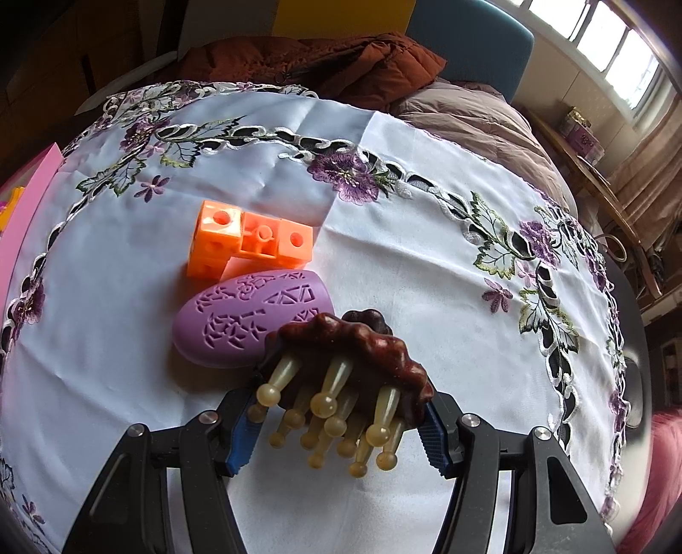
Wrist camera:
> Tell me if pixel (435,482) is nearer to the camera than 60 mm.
no
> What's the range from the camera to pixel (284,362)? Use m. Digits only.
0.083
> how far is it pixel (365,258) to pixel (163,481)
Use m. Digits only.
0.148
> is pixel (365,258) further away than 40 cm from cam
no
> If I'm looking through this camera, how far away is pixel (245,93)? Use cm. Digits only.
23.0
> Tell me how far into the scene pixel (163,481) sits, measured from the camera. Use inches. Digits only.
2.1
